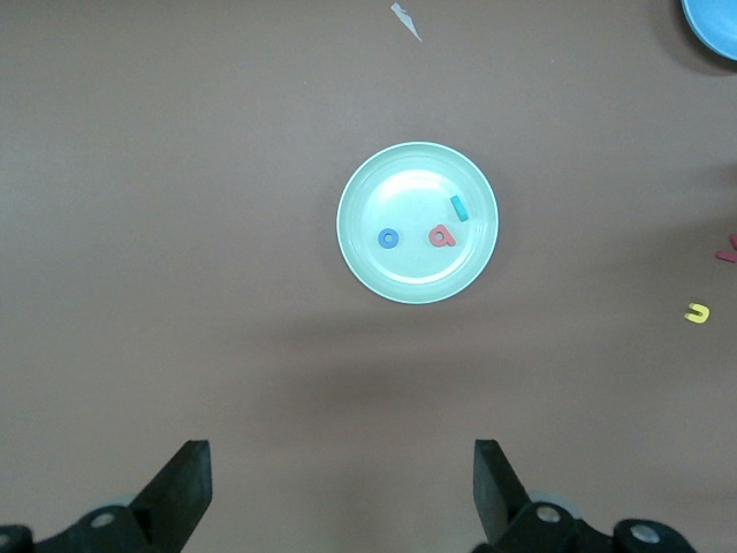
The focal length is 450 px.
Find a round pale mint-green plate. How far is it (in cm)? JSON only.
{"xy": [412, 187], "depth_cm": 55.8}
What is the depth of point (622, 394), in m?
0.60
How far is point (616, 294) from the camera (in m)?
0.58
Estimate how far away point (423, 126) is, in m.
0.55
